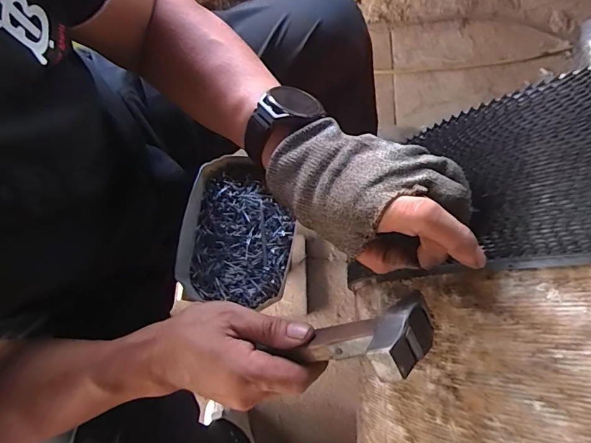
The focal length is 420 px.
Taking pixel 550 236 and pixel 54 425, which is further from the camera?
pixel 54 425

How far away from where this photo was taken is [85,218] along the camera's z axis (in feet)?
1.188

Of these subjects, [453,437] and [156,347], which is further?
[156,347]

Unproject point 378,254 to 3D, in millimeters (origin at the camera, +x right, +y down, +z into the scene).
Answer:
(62, 25, 310)

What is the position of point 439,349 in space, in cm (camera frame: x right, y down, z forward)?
(10.9, 9.7, 31.7)

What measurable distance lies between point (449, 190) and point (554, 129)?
0.079 metres

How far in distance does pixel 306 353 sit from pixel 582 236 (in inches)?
7.68

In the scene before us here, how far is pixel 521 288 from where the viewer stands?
0.273 meters

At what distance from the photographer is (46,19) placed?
0.905 feet

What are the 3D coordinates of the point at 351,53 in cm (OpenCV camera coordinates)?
(6.8, -20.4, 50.9)

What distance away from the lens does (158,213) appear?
0.529 m

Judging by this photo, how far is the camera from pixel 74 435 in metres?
0.401

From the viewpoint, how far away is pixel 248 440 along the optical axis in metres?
0.766

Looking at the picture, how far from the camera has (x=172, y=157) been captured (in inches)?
20.49

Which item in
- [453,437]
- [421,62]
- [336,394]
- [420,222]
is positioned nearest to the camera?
[420,222]

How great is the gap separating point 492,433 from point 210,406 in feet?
2.045

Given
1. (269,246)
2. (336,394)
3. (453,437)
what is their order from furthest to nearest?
(336,394), (269,246), (453,437)

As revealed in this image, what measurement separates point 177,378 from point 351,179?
0.212m

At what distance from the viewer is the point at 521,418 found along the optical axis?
0.262 meters

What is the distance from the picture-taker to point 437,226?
9.44 inches

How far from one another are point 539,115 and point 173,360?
1.051 ft

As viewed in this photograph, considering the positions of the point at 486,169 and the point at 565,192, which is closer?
the point at 565,192

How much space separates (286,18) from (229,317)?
358 millimetres
